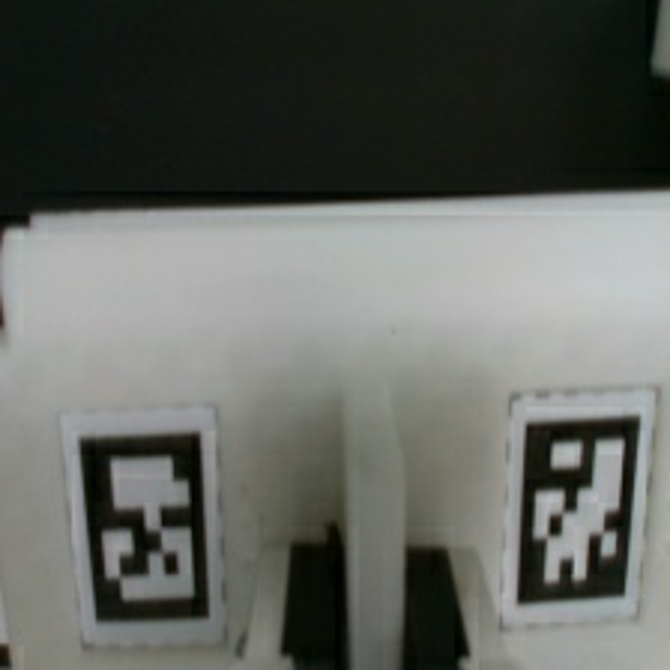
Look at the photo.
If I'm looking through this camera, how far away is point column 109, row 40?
4.7 inches

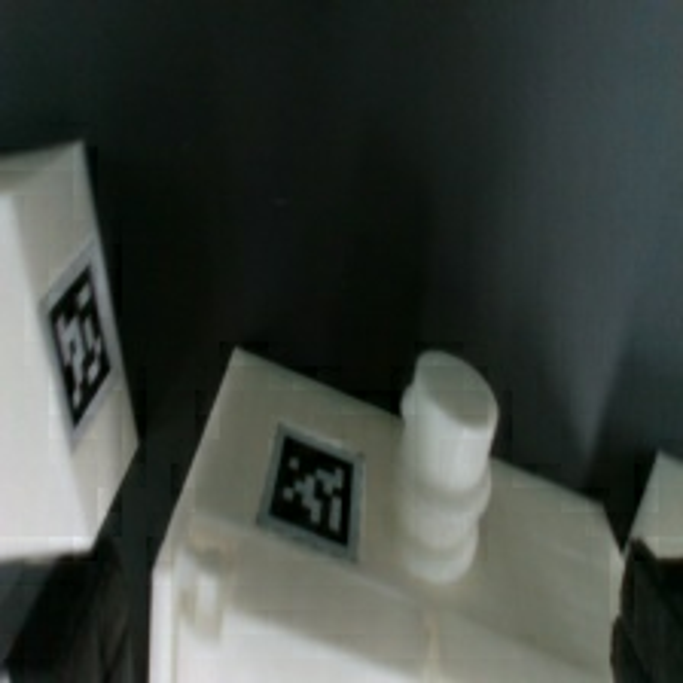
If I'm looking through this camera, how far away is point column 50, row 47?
5.3 inches

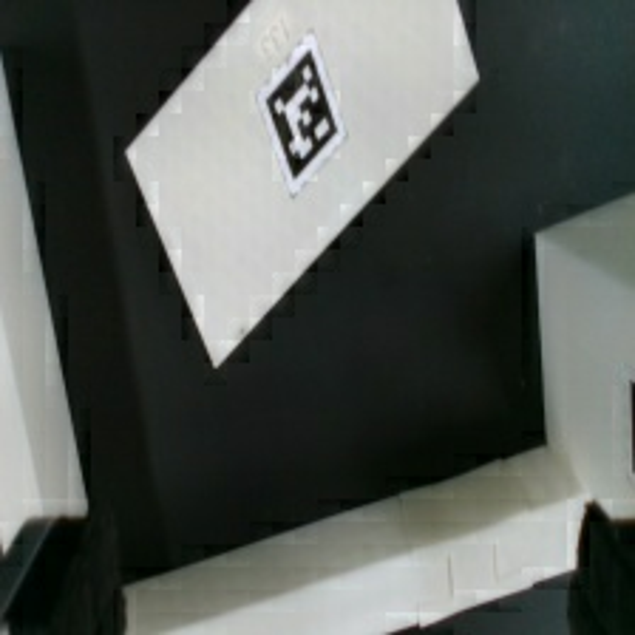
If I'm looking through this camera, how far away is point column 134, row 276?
8.2 inches

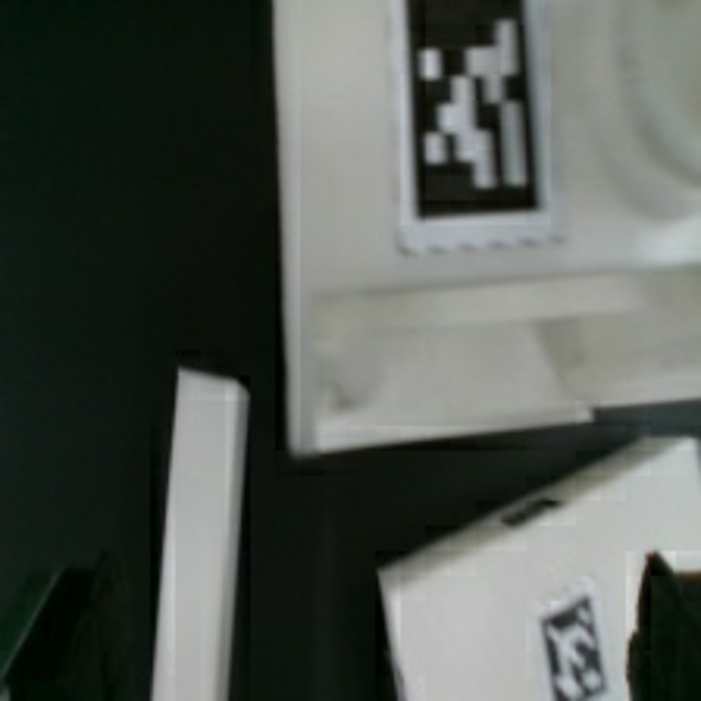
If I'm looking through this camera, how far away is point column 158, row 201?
8.1 inches

